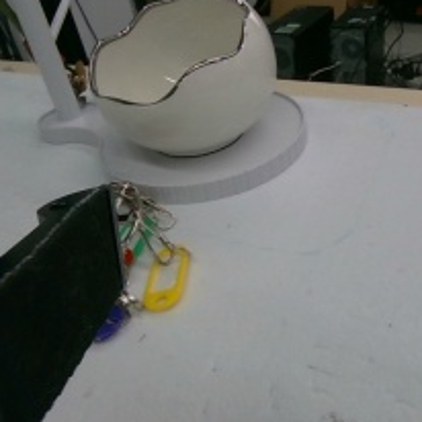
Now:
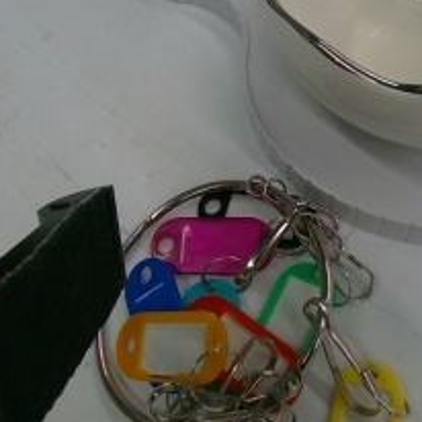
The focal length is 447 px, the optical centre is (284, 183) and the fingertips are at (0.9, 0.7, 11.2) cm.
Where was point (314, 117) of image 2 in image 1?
[142, 162]
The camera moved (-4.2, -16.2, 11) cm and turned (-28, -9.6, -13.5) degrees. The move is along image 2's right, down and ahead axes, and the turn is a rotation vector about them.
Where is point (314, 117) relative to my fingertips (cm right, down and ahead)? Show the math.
Same point in image 1: (142, 162)
Lens distortion: small
Without the rotation = (142, 162) rotated by (28, 9.6, 13.5) degrees = (243, -105)
Disparity in y = -105 - 117 = -222 px
Pixels from centre = -105 - 183 = -288 px
Depth = (focal length * move down - pixels from centre * move ahead) / disparity = (447 * (-16.2) - (-288) * 11) / (-222) = (-7241.4 - (-3168)) / (-222) = -4073.4 / (-222) = 18.3 cm
Right of the camera = (x - centre x) * depth / focal length = (314 - 284) * 18.3 / 447 = 1.2 cm
Down from the camera = (y - centre y) * depth / focal length = (117 - 183) * 18.3 / 447 = -2.7 cm
Offset = (right, down, depth) - fingertips = (1.2, -2.7, 18.3) - (0.9, 0.7, 11.2) = (0.3, -3.4, 7.1) cm
Would the fingertips close on that exact spot? no
